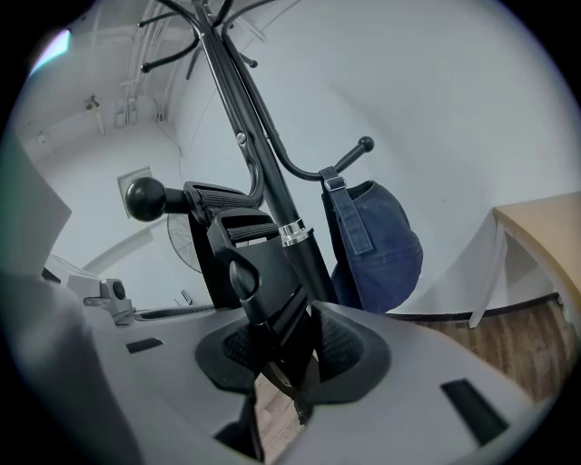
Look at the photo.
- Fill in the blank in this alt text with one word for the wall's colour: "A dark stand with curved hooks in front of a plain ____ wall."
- White
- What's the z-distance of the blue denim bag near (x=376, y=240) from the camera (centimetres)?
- 13.7 cm
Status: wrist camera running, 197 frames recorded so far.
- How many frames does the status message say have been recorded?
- 197 frames
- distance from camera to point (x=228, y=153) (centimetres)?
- 101.7 cm
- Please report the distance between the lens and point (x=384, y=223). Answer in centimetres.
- 13.7 cm
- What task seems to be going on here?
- Hanging items on or taking them off a coat rack
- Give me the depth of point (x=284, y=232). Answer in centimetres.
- 17.7 cm
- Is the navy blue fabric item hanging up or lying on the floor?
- It is hanging up.
